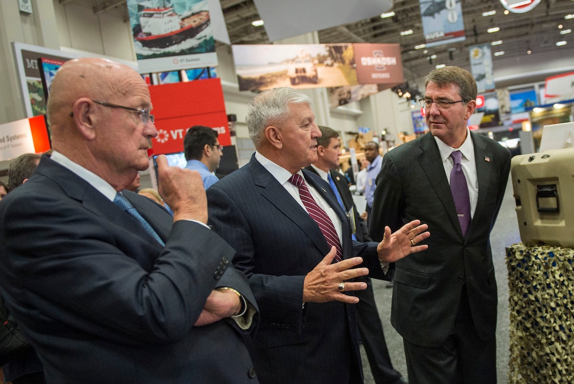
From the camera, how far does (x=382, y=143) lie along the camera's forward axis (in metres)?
15.3

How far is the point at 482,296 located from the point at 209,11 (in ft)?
14.6

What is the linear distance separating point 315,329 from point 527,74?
111 ft

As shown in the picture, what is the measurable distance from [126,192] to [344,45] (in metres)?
11.7

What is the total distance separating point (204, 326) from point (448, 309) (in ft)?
4.71

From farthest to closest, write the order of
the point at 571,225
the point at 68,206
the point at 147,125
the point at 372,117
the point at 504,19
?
the point at 372,117 > the point at 504,19 > the point at 571,225 > the point at 147,125 > the point at 68,206

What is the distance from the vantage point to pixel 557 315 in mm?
2053

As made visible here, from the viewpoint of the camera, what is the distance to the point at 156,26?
4.89 metres

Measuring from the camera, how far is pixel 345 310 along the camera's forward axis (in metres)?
1.84

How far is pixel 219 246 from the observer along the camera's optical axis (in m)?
1.14

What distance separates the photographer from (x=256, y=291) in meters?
1.61

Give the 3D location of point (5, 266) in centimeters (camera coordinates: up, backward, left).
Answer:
(-17, -102, 64)

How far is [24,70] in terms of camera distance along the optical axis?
5469mm

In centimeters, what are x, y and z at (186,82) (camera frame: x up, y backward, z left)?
(122, -506, 112)

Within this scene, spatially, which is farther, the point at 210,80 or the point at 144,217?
the point at 210,80

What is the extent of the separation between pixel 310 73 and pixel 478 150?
9778 millimetres

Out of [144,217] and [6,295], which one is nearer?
[6,295]

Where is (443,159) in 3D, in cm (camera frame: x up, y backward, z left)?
(17, -234, -81)

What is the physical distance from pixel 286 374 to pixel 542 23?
29054 millimetres

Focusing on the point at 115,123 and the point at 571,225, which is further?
the point at 571,225

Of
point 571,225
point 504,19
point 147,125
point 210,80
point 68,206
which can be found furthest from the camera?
point 504,19

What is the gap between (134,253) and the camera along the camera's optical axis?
1105 mm

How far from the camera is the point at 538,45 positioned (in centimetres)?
2888
